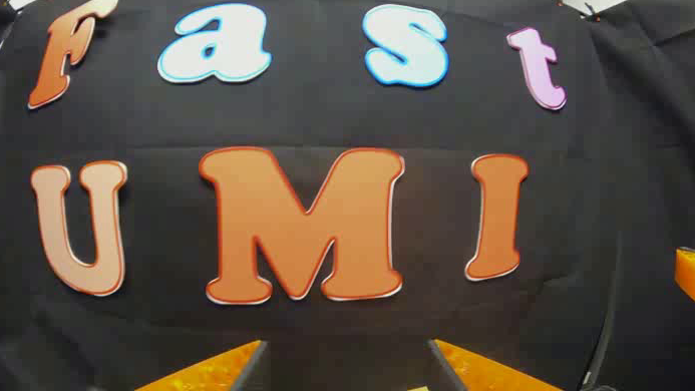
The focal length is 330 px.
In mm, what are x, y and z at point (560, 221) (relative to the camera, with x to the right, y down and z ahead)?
(587, 77, 745)

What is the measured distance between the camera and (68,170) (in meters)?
0.504

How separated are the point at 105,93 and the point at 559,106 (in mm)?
1107

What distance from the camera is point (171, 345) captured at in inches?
21.23

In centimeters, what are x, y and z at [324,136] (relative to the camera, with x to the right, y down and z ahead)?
(-4.3, -12.6, 59.8)

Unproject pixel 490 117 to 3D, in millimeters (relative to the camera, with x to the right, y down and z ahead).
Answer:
(323, -199, 653)

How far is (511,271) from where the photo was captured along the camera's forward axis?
703mm

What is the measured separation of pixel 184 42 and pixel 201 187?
14.51 inches

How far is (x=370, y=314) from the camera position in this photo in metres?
0.610

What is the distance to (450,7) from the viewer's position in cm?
65.5

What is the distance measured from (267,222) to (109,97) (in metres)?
0.473

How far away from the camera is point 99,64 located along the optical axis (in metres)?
0.517

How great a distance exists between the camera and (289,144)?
1.925 ft

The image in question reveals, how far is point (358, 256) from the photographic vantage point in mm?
592

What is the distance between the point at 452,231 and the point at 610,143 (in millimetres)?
687

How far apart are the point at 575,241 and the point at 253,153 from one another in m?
0.893

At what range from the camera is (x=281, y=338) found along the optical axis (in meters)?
0.584

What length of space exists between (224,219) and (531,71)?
2.738 feet
